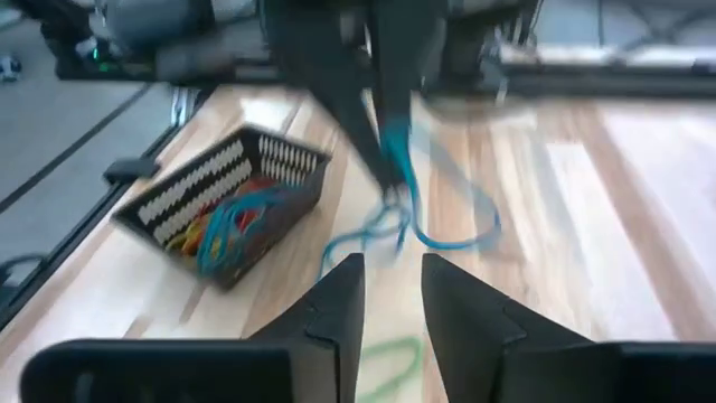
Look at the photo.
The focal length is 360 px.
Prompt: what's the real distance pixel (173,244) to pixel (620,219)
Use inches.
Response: 16.0

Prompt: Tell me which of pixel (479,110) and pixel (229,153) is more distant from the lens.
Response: pixel (479,110)

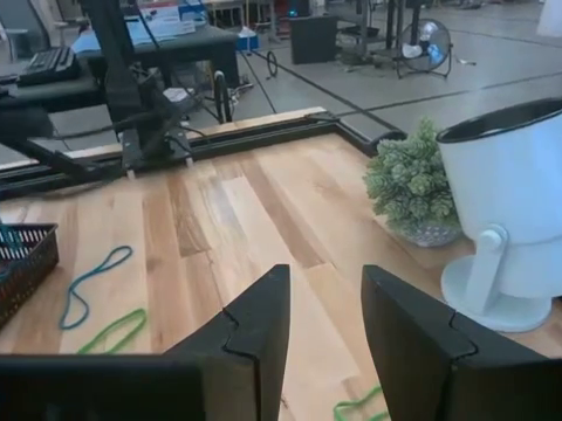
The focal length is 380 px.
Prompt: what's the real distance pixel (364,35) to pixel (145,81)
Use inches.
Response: 195.7

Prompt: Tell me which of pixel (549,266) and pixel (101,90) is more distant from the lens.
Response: pixel (101,90)

